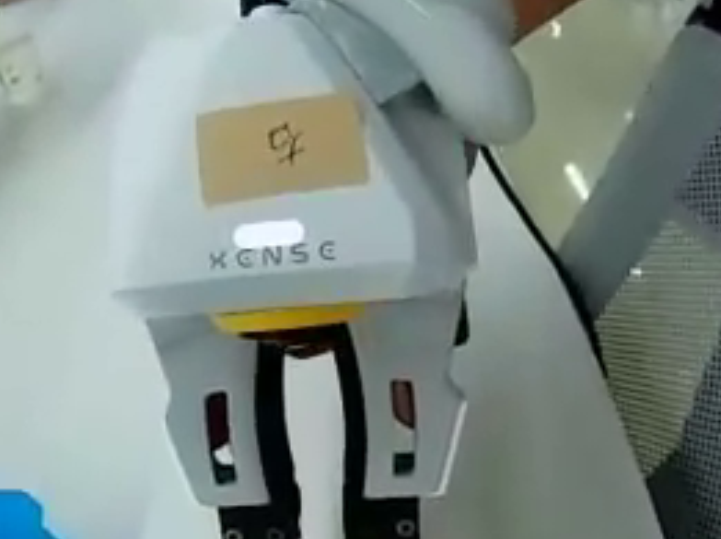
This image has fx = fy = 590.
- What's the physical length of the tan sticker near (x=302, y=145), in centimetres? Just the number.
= 2.4
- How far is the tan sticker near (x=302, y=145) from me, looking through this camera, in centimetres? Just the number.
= 8.3
